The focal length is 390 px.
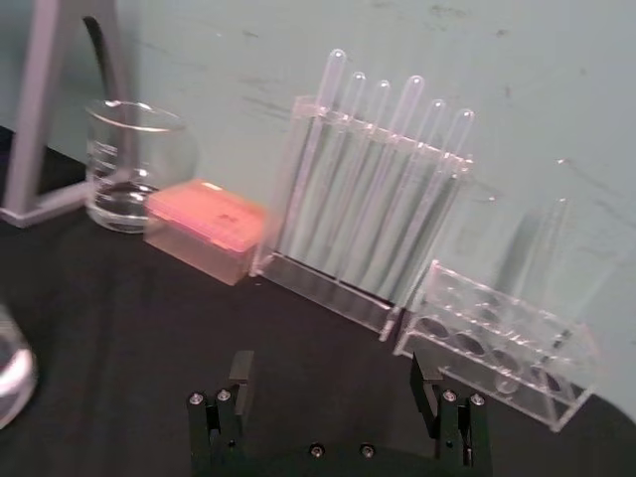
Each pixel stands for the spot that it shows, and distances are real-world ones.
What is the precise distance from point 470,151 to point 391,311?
182 millimetres

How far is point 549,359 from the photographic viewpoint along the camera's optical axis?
0.390 meters

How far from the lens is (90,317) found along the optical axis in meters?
0.305

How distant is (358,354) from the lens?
0.355 m

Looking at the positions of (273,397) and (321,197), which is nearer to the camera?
(273,397)

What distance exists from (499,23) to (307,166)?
0.213m

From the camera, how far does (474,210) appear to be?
14.94 inches

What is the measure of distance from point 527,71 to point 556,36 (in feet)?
0.098

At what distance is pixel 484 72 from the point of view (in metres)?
0.334

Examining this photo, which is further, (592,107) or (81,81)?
(81,81)

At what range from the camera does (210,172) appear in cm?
46.7

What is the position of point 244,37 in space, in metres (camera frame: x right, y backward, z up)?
(-0.072, -0.394, 0.205)

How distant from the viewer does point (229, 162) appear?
45.3 centimetres

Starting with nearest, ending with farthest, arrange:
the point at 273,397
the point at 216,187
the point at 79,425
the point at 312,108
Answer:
the point at 79,425 → the point at 273,397 → the point at 312,108 → the point at 216,187

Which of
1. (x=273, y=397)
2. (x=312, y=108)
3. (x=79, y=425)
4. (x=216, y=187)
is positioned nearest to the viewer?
(x=79, y=425)

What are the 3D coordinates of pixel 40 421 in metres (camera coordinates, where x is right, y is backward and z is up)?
(-0.162, -0.229, -0.108)

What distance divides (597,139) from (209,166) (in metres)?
0.388

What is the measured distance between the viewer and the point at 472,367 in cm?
36.6

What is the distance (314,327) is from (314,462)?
26.5 cm

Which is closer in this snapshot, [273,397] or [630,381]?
[273,397]

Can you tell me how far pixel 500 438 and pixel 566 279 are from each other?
0.163m

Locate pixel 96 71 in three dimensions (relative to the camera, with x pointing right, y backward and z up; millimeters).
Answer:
(-261, -463, 200)

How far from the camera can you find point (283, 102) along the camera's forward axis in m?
0.406
